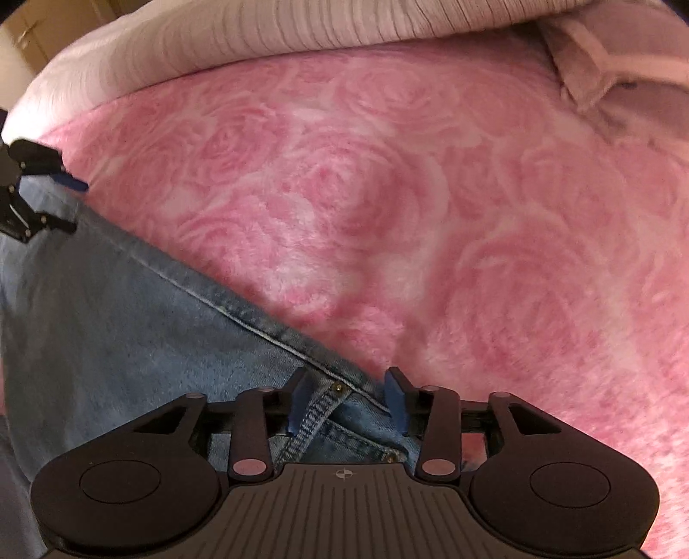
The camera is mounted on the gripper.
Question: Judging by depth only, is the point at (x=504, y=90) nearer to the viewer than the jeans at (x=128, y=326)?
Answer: no

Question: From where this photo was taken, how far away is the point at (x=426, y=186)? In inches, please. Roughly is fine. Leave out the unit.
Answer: 8

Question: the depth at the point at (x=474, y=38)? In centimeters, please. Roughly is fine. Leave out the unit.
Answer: 32

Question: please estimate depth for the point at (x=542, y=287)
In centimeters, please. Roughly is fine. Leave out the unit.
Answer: 17

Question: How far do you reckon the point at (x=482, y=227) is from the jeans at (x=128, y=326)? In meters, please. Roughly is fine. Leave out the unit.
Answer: 0.25

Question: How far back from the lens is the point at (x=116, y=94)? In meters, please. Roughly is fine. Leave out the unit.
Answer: 0.35

